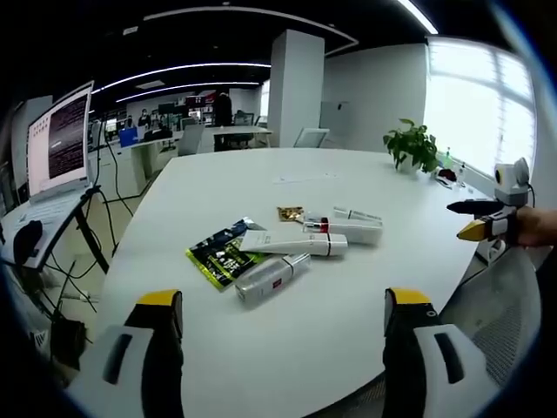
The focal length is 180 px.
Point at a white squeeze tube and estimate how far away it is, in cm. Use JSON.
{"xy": [256, 241], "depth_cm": 32.5}
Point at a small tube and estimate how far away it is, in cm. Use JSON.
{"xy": [270, 279], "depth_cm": 24.2}
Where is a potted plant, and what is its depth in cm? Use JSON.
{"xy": [412, 143], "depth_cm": 79.9}
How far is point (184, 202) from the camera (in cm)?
46.9
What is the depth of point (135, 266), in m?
0.248
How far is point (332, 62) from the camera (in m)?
2.974
